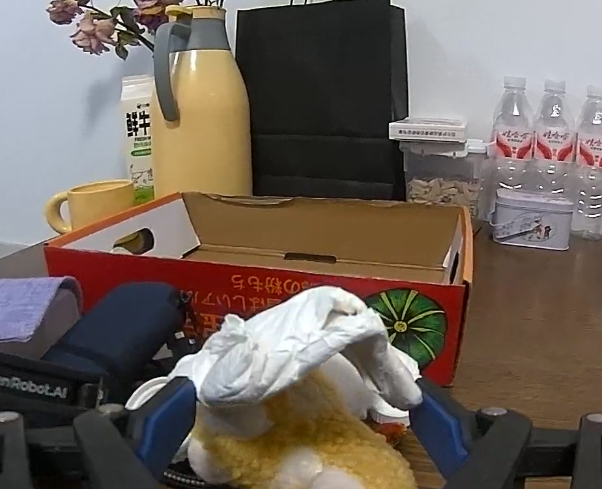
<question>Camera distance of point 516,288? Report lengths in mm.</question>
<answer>Somewhere near 446 millimetres.</answer>
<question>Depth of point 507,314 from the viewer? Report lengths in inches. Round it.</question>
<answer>About 15 inches.</answer>
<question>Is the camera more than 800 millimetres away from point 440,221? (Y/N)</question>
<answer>N</answer>
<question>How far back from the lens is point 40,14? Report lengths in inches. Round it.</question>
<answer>Close to 38 inches.</answer>
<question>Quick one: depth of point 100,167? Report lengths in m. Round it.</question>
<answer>Looks like 1.01 metres.</answer>
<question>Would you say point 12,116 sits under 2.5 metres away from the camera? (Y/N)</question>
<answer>Y</answer>
